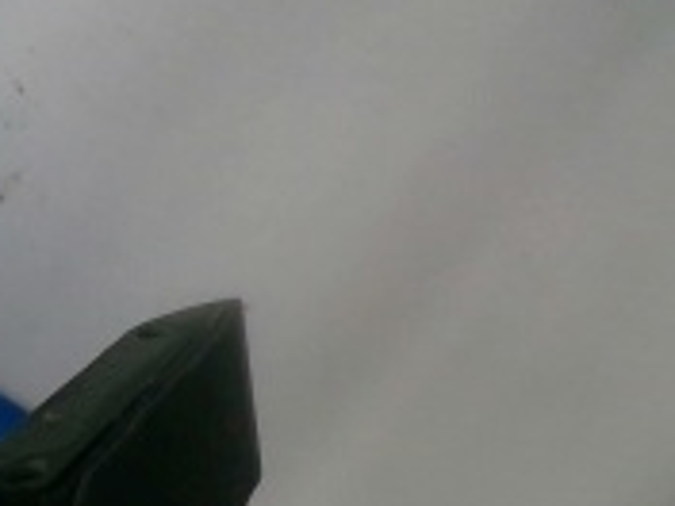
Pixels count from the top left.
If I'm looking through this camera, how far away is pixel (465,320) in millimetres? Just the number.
254
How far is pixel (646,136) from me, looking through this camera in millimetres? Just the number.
238
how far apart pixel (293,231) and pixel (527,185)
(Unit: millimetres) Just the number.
71
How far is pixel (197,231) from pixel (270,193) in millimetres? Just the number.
25
